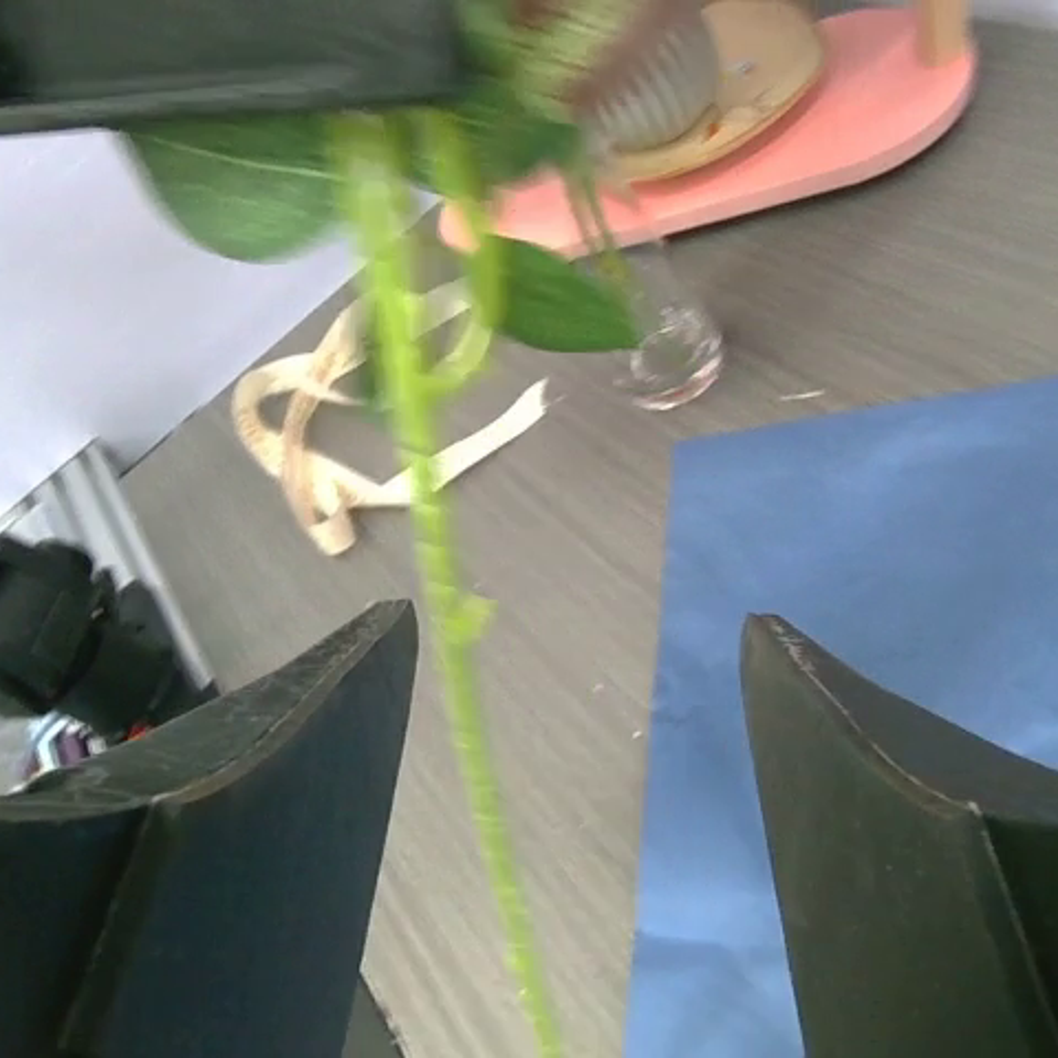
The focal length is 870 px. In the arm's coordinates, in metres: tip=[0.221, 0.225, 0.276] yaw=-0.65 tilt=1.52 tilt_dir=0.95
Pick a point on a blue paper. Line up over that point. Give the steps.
Blue paper: at (1054, 560)
Where the gripper would land: (826, 935)
Gap right in the picture ≈ 0.125 m
Gap up in the picture ≈ 0.146 m
Picture right, in the arm's axes = (cos(yaw), sin(yaw)) = (cos(-0.65), sin(-0.65)) = (0.796, -0.605)
Picture up, in the arm's axes = (-sin(yaw), cos(yaw)) = (0.605, 0.796)
Move = gap right × picture right + gap up × picture up = 0.125 × (0.796, -0.605) + 0.146 × (0.605, 0.796) = (0.188, 0.041) m
Target = tip + move = (0.221, 0.225) + (0.188, 0.041) = (0.409, 0.266) m
Distance to move = √(0.188² + 0.041²) = 0.192 m
Already lined up (within 0.02 m)? 0.192 ≥ 0.02, so no
